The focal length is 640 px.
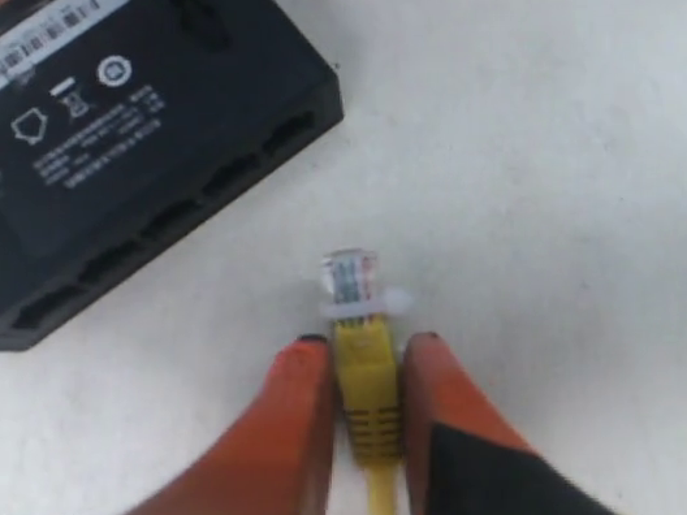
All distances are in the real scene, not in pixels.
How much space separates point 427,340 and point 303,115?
0.162 feet

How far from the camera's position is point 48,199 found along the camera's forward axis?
0.382 feet

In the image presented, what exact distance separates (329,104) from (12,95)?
0.06 m

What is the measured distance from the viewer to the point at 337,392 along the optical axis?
0.389 feet

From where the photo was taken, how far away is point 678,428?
128 millimetres

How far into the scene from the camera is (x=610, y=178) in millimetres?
136

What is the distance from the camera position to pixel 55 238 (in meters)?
0.12

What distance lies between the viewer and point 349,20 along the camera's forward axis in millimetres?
146

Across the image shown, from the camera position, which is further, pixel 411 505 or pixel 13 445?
pixel 13 445

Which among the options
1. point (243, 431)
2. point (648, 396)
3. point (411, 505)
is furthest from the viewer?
point (648, 396)

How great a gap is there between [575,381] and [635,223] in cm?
3.6

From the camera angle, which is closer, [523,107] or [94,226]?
[94,226]

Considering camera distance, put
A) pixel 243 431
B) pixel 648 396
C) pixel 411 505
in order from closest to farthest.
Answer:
pixel 243 431 → pixel 411 505 → pixel 648 396

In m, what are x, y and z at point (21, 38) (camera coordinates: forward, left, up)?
(0.122, 0.061, 0.042)

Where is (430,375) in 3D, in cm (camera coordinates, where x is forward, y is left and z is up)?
(10.0, -1.3, -1.8)

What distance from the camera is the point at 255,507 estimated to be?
69mm

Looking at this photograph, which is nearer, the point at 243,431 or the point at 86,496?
the point at 243,431

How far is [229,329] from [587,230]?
0.256 ft

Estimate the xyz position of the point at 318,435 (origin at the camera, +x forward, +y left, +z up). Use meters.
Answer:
(0.095, 0.004, -0.026)

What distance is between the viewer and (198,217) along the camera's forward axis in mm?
135

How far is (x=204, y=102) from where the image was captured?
0.386 feet

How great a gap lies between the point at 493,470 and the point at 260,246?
0.08 metres
